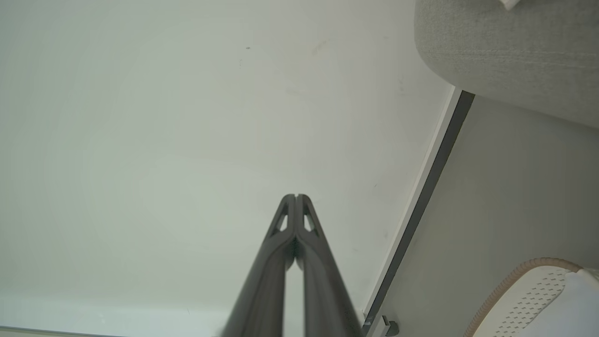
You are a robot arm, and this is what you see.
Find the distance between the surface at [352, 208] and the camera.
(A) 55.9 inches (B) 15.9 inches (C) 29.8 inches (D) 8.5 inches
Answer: C
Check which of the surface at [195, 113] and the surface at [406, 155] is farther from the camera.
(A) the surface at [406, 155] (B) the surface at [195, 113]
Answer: A
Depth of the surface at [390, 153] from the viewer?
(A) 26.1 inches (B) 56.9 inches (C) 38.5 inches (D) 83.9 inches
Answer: A
